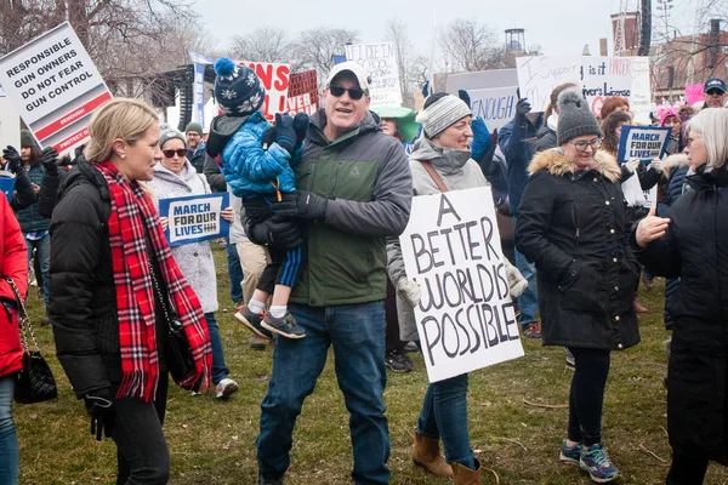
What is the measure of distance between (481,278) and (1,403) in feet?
8.34

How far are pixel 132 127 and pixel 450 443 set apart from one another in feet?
7.38

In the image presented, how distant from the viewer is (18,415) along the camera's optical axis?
20.9ft

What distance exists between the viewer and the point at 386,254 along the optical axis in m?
4.40

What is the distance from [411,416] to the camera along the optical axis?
5.99 m

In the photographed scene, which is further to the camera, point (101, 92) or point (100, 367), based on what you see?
point (101, 92)

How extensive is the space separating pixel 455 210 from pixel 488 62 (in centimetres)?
7409

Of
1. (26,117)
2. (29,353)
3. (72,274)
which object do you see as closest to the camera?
(72,274)

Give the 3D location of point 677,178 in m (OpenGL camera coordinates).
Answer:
(2.18, 0.44, -5.96)

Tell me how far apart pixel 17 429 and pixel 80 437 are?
0.54 metres

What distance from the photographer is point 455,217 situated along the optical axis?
15.7 feet

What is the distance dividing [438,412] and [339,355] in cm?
71

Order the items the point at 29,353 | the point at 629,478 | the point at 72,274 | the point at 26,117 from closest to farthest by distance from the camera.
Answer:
the point at 72,274 < the point at 29,353 < the point at 629,478 < the point at 26,117

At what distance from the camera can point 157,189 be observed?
6.33 metres

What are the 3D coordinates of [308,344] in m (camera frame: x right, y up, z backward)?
(-0.27, -0.50, -4.15)

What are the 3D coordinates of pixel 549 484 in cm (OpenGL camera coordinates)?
(103, -135, -480)

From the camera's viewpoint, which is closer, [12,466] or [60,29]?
[12,466]

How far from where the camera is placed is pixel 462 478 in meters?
4.41

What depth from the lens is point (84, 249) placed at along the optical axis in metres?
3.41

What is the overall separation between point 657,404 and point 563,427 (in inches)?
33.3

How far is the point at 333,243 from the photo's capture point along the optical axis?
13.3 ft

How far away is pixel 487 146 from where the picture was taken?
6828 mm

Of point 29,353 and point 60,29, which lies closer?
point 29,353
